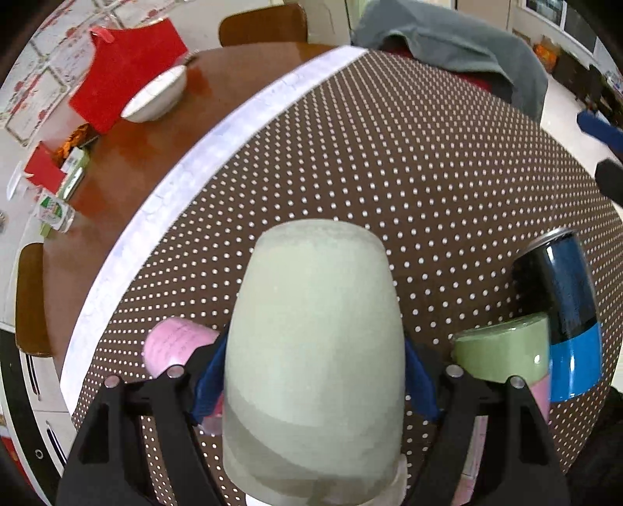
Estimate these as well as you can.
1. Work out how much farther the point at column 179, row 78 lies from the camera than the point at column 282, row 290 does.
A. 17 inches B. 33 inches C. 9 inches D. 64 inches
C. 9 inches
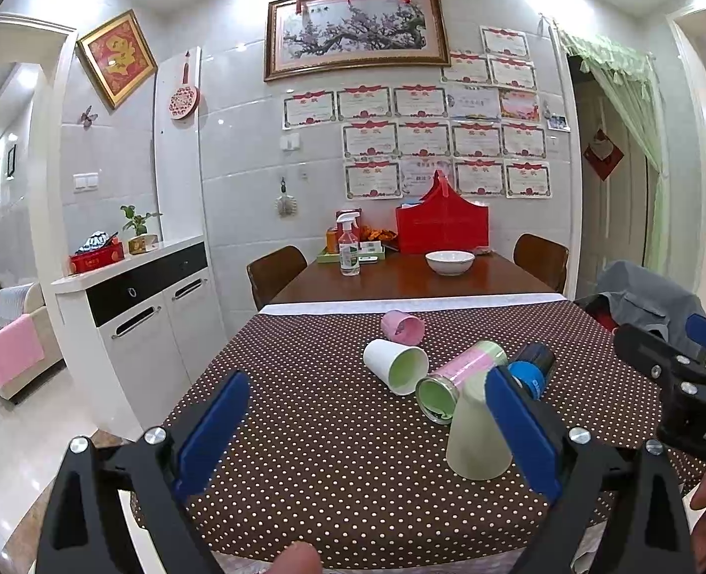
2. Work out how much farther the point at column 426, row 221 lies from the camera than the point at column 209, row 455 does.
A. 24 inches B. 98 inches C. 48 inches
C. 48 inches
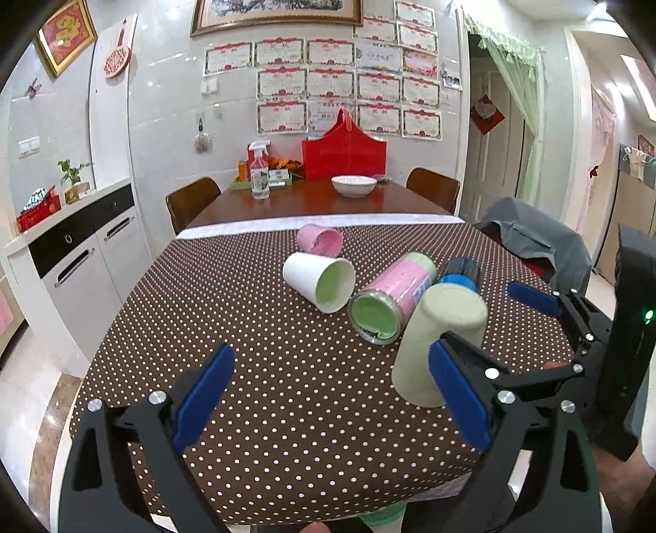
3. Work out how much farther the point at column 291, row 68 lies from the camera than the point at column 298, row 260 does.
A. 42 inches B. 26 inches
B. 26 inches
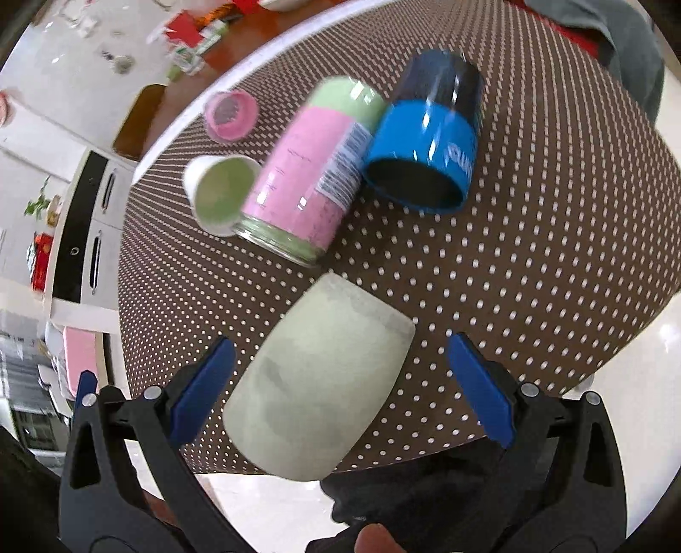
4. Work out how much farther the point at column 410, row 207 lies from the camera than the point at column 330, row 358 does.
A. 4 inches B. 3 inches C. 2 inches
B. 3 inches
